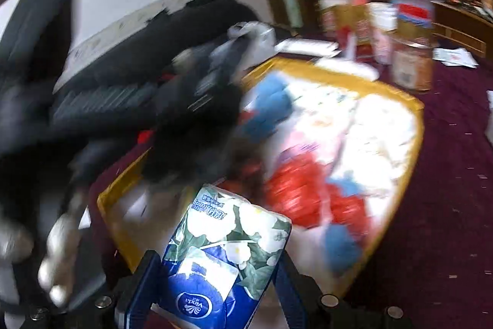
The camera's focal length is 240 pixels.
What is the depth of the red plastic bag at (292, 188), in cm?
19.3
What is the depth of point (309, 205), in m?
0.170
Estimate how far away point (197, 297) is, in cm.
9.8
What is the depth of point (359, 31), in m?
0.278
